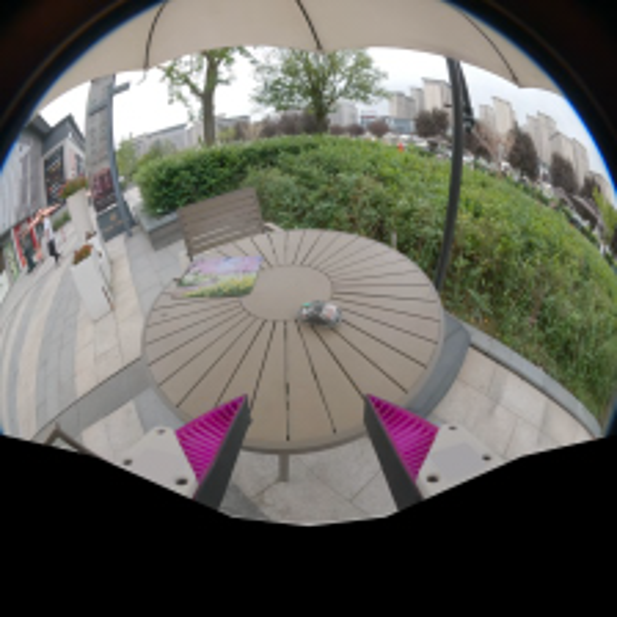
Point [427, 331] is zero centimetres above the work surface.
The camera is thirty-nine centimetres above the work surface.
